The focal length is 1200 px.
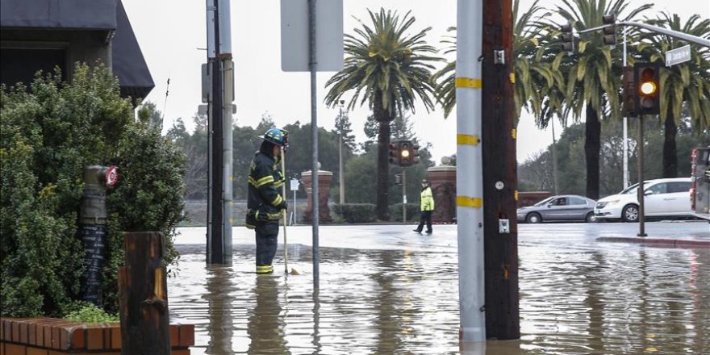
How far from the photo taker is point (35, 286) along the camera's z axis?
6.77 metres

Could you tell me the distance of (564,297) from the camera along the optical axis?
39.6 feet

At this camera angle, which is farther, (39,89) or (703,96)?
(703,96)

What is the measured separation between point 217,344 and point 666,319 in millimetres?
3875

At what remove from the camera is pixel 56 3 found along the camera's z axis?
9.50m

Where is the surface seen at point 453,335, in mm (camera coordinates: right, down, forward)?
(727, 1170, 8883)

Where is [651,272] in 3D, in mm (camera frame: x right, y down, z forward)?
(3913, 1251, 15805)

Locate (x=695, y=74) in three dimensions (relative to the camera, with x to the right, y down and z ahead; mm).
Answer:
(15230, -4596, 53500)

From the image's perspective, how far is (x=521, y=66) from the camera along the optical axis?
53844 mm

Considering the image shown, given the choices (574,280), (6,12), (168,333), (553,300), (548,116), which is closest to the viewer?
(168,333)

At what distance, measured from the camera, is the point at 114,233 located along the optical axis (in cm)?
754

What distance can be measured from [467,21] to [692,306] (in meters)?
4.33

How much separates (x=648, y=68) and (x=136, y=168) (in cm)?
1940

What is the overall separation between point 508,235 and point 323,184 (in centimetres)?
5678

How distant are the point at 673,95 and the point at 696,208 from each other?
22.1 meters

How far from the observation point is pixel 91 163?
7.37 metres

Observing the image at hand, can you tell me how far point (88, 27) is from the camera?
9.51 m

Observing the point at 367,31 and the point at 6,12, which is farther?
the point at 367,31

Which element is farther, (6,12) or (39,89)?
(6,12)

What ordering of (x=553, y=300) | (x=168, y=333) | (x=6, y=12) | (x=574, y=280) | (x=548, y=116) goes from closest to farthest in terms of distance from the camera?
(x=168, y=333), (x=6, y=12), (x=553, y=300), (x=574, y=280), (x=548, y=116)

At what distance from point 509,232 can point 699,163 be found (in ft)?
82.3

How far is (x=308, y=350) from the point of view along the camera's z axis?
795 cm

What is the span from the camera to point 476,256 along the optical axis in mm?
8289
